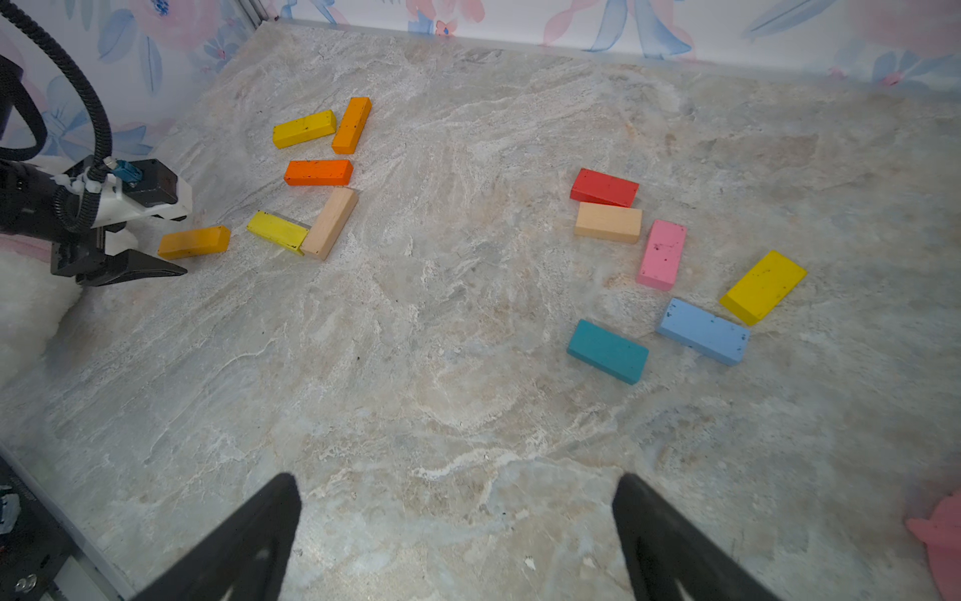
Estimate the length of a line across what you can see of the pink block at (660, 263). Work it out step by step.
Physical size ≈ 6.5 cm
Opposite edges: (654, 287), (672, 222)
Size in pixels = sqrt((672 - 654)^2 + (287 - 222)^2) = 67 px
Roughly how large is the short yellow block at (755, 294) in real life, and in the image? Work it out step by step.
Physical size ≈ 6.7 cm
Opposite edges: (735, 314), (791, 260)
Size in pixels = sqrt((791 - 735)^2 + (314 - 260)^2) = 78 px
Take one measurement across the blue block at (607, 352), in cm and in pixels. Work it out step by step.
Physical size ≈ 3.2 cm
Opposite edges: (600, 369), (616, 335)
Size in pixels = sqrt((616 - 600)^2 + (369 - 335)^2) = 38 px
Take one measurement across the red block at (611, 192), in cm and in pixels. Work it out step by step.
Physical size ≈ 6.1 cm
Opposite edges: (574, 182), (633, 198)
Size in pixels = sqrt((633 - 574)^2 + (198 - 182)^2) = 61 px
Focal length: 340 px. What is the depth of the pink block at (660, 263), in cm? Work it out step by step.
Depth = focal length * physical size / size in pixels = 340 * 6.5 / 67 = 33.0 cm
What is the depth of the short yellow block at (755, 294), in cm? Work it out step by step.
Depth = focal length * physical size / size in pixels = 340 * 6.7 / 78 = 29.2 cm
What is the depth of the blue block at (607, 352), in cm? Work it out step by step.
Depth = focal length * physical size / size in pixels = 340 * 3.2 / 38 = 28.6 cm
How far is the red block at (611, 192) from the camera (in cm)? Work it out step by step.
Depth = focal length * physical size / size in pixels = 340 * 6.1 / 61 = 34.0 cm
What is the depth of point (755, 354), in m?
0.281
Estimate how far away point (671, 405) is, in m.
0.278
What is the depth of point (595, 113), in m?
0.411
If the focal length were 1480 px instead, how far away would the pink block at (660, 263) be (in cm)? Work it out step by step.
Depth = focal length * physical size / size in pixels = 1480 * 6.5 / 67 = 143.6 cm
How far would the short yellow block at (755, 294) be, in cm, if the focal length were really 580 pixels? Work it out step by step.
Depth = focal length * physical size / size in pixels = 580 * 6.7 / 78 = 49.8 cm
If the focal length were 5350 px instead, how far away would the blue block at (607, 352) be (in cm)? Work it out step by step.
Depth = focal length * physical size / size in pixels = 5350 * 3.2 / 38 = 450.5 cm
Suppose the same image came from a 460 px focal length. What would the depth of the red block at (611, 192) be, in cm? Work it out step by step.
Depth = focal length * physical size / size in pixels = 460 * 6.1 / 61 = 46.0 cm
